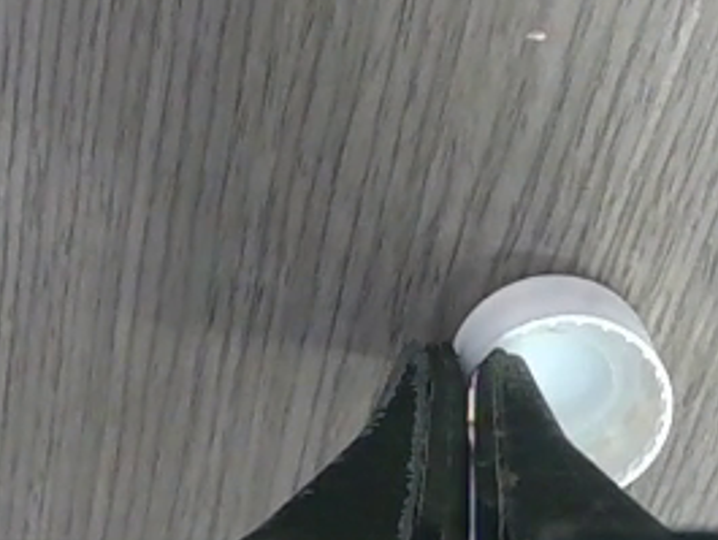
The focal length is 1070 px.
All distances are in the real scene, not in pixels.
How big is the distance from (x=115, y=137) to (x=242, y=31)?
22 mm

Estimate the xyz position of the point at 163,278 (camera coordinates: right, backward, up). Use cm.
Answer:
(-2.6, -15.2, -0.1)

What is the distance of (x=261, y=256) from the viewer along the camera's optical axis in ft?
0.49

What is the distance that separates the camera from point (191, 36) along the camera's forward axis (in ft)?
0.45

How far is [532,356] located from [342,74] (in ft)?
0.15

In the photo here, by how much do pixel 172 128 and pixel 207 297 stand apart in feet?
0.08

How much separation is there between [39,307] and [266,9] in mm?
54

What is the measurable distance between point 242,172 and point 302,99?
0.01 meters

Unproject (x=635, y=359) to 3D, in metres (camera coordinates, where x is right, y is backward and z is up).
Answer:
(0.039, -0.146, -0.012)

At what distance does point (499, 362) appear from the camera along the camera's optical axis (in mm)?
138

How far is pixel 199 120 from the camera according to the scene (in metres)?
0.14

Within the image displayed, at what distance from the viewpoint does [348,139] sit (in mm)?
141

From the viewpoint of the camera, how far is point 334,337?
6.12 inches

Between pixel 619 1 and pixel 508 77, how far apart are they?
0.056 feet

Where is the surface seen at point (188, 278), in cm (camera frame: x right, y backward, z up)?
(-2.3, -15.2, -0.1)

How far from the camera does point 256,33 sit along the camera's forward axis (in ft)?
0.44

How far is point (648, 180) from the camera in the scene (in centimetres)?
14.2

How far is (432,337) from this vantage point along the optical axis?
0.508 feet
